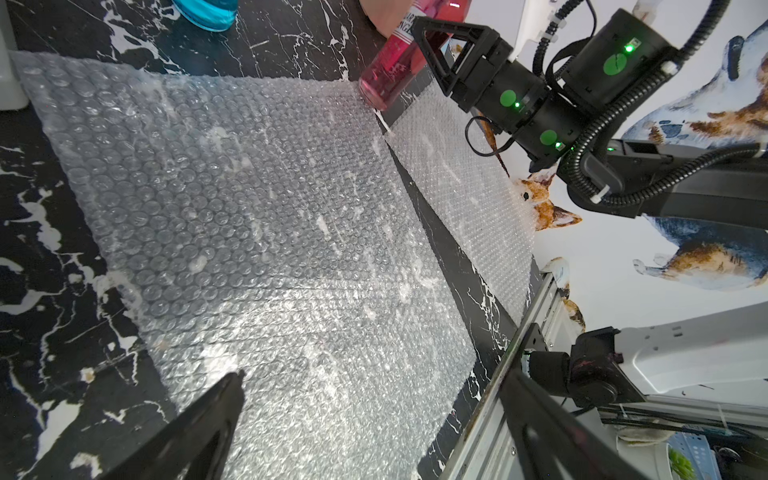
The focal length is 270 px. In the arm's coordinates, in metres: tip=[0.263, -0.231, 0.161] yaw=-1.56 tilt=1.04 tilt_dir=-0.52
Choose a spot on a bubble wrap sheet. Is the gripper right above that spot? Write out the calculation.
Bubble wrap sheet: at (236, 182)
Spot straight below the gripper: (244, 366)
Error right in the picture: about -0.031 m
Error up in the picture: about 0.135 m
Picture right, in the arm's axes = (cos(yaw), sin(yaw)) = (cos(-1.56), sin(-1.56)) = (0.011, -1.000)
Picture up, in the arm's axes = (-sin(yaw), cos(yaw)) = (1.000, 0.011)
Move = error right * picture right + error up * picture up = -0.031 * (0.011, -1.000) + 0.135 * (1.000, 0.011) = (0.135, 0.032) m
New position = tip + move = (0.263, -0.231) + (0.135, 0.032) = (0.398, -0.199) m
Length of the move = sqrt(0.135^2 + 0.032^2) = 0.139 m
Lined up (within 0.02 m)? 0.139 >= 0.02, so no
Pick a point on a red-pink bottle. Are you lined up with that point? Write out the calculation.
Red-pink bottle: at (398, 62)
Spot straight below the gripper: (244, 366)
Error right in the picture: about 0.103 m
Error up in the picture: about 0.313 m
Picture right, in the arm's axes = (cos(yaw), sin(yaw)) = (cos(-1.56), sin(-1.56)) = (0.011, -1.000)
Picture up, in the arm's axes = (-sin(yaw), cos(yaw)) = (1.000, 0.011)
Move = error right * picture right + error up * picture up = 0.103 * (0.011, -1.000) + 0.313 * (1.000, 0.011) = (0.314, -0.100) m
New position = tip + move = (0.263, -0.231) + (0.314, -0.100) = (0.577, -0.331) m
Length of the move = sqrt(0.314^2 + (-0.100)^2) = 0.330 m
Lined up (within 0.02 m)? 0.330 >= 0.02, so no
